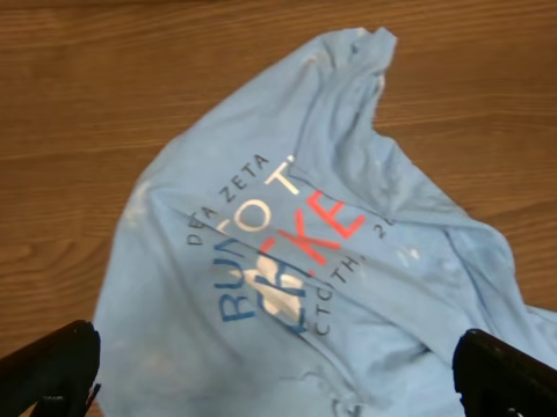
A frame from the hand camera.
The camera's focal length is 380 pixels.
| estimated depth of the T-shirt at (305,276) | 14.6 inches |
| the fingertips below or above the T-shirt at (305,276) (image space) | Below |
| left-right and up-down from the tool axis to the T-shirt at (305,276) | 1.0 inches right, 5.9 inches down |
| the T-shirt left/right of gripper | Right |
